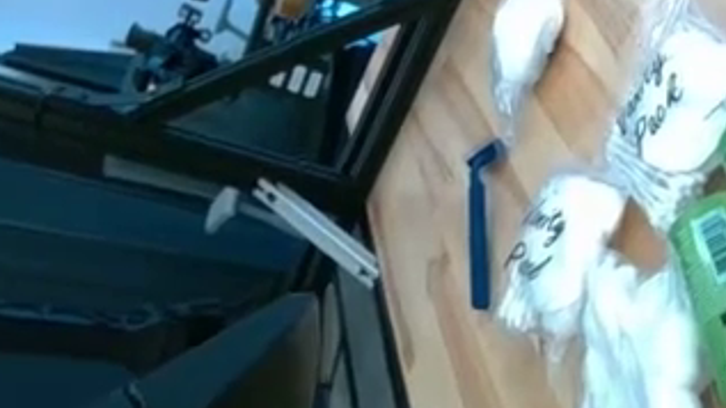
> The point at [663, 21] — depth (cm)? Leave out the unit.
36
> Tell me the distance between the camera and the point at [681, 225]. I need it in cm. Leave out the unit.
28
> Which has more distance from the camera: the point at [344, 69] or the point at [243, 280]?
point at [243, 280]
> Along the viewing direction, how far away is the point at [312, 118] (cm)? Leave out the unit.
208
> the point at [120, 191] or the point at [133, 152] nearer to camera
point at [133, 152]
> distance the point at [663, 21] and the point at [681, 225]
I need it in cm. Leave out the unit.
13
